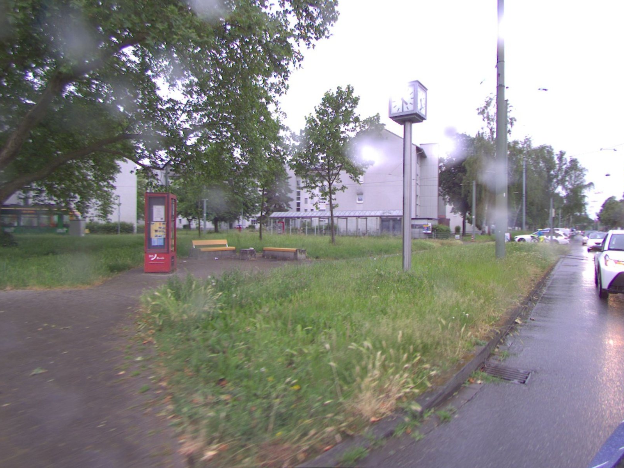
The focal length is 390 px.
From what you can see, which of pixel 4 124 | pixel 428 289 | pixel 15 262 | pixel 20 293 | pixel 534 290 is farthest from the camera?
pixel 4 124

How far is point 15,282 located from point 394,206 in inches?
1780

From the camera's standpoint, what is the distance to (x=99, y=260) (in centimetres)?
1134

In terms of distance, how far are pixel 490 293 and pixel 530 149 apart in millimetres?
67915

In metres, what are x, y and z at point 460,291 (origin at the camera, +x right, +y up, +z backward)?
(2.71, -1.00, -6.96)

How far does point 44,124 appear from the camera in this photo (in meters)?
16.9

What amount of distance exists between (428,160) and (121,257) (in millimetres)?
48462

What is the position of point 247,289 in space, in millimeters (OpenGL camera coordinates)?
(-1057, -865, -6387)

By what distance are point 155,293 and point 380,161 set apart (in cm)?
4683

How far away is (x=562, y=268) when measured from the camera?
48.1 ft

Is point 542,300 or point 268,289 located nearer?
point 268,289

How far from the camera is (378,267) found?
941cm

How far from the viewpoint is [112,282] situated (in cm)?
918

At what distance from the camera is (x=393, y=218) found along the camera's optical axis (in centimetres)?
4174

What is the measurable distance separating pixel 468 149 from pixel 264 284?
2063 inches

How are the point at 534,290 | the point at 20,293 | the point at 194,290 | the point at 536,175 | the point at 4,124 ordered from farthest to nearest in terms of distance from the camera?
the point at 536,175 → the point at 4,124 → the point at 534,290 → the point at 20,293 → the point at 194,290

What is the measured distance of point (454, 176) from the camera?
184 feet

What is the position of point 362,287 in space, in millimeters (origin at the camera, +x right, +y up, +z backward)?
(939, -953, -7123)

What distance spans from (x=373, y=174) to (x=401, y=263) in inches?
1652

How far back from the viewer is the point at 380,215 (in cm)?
4485

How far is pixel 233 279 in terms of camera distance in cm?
790

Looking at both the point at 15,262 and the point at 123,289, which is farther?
the point at 15,262

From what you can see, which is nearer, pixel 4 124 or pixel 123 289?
pixel 123 289
